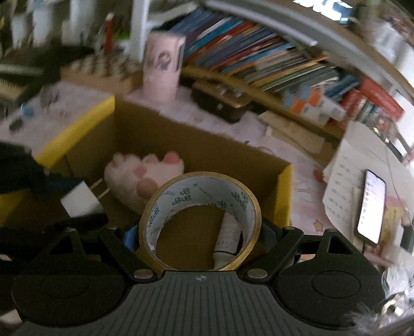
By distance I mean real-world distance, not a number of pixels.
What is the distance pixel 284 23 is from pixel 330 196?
1.655 ft

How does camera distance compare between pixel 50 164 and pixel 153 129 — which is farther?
pixel 153 129

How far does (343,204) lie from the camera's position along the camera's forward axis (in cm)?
30.2

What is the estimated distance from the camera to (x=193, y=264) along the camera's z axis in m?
0.214

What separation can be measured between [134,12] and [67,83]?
290 mm

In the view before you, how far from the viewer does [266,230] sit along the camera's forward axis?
107mm

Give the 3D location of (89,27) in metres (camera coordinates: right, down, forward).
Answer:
(-0.499, -0.659, 0.587)

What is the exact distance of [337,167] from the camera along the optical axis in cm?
33.3

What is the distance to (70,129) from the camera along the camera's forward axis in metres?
0.170

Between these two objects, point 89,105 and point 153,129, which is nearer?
point 153,129

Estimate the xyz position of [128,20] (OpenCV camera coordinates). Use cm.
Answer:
(-28.6, -60.5, 55.8)

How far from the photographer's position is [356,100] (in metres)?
0.411

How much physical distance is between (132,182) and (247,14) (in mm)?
487

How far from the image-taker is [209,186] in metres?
0.147

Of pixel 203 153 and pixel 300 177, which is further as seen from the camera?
pixel 300 177

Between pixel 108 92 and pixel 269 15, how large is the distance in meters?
0.516

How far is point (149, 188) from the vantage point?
0.189 meters
